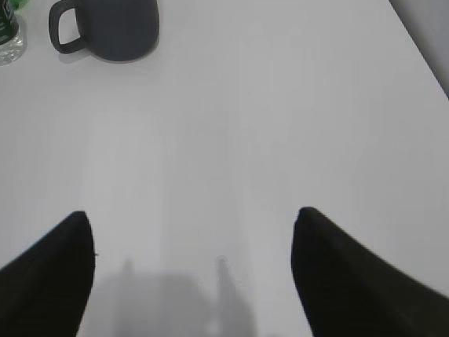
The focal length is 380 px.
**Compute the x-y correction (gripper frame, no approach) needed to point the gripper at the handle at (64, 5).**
Left: 119 mm and up: 54 mm

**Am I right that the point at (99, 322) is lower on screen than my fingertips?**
Yes

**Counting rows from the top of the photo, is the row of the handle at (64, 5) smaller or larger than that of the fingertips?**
Smaller

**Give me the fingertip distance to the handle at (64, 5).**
Roughly 331 mm

